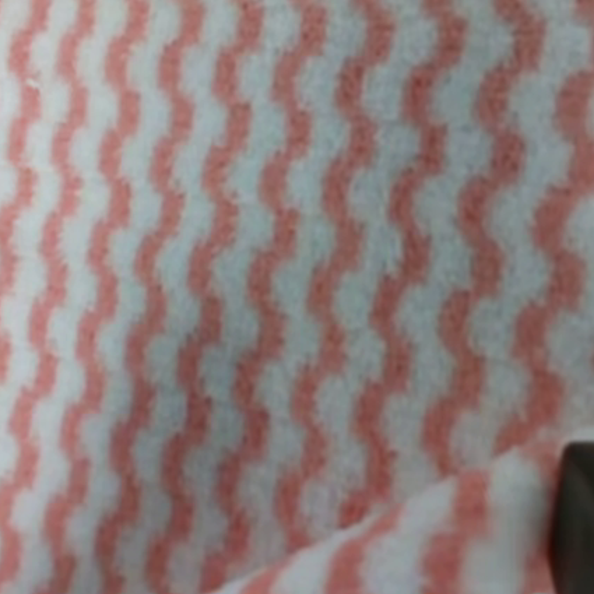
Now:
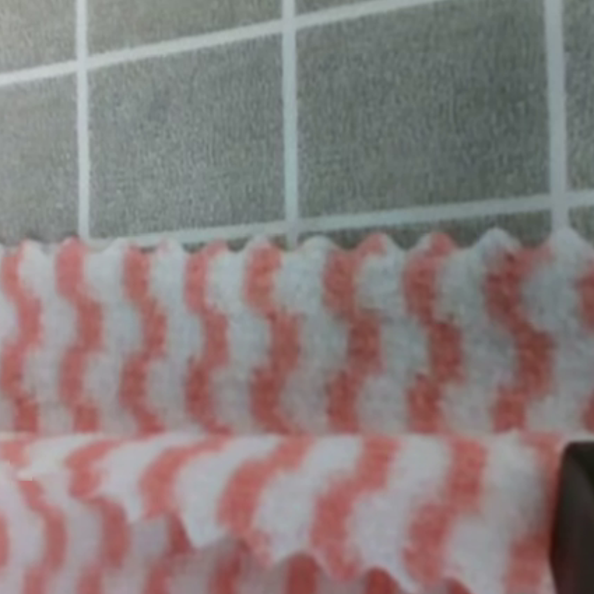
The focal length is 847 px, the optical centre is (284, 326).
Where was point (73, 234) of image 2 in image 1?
out of view
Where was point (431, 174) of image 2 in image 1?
out of view
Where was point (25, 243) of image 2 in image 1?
out of view
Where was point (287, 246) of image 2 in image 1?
out of view
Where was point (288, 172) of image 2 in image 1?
out of view
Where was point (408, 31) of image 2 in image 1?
out of view
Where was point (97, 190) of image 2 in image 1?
out of view
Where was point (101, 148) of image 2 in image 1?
out of view
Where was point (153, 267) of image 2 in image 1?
out of view
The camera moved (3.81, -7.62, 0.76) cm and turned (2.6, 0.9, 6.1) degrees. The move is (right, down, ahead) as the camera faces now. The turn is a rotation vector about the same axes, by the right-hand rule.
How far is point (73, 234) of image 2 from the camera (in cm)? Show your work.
Match in image 1: out of view, so can't triangulate
Depth: about 17.8 cm
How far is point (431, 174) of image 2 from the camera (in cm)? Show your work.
Match in image 1: out of view, so can't triangulate
Depth: about 14.9 cm
